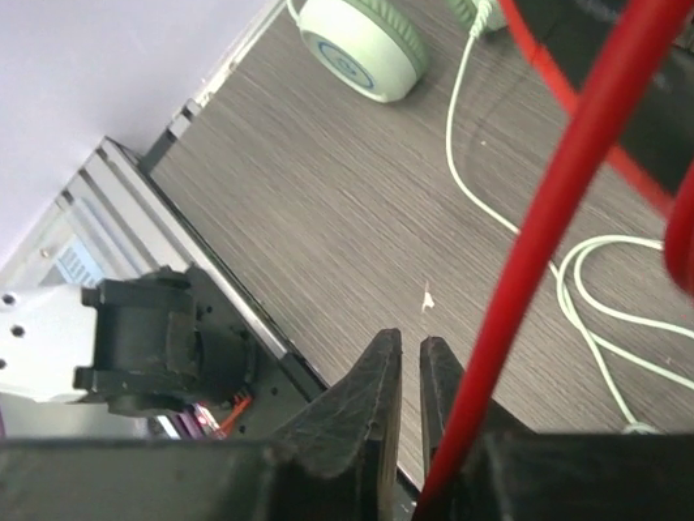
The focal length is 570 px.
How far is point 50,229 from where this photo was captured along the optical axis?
652 millimetres

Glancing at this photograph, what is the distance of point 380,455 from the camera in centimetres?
8.7

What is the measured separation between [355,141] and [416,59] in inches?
3.67

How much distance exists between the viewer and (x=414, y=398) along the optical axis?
0.40 meters

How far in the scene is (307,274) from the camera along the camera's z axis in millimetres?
473

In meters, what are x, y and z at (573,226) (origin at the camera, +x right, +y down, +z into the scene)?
(0.157, -0.024, 0.376)

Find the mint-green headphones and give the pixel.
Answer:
[362, 38]

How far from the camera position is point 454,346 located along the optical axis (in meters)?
0.40

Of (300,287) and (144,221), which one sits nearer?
(300,287)

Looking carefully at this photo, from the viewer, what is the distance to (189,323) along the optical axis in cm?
38.0

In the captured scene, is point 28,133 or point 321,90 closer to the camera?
point 321,90

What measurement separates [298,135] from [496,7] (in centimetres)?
20.5

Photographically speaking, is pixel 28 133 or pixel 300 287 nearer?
pixel 300 287

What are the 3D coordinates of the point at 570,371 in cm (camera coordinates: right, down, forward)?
(14.6, 7.2, 35.1)

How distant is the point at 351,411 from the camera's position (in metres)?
0.09

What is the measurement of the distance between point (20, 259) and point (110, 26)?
272 millimetres

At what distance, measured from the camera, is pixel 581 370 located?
1.140 ft

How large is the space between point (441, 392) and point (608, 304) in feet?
0.97
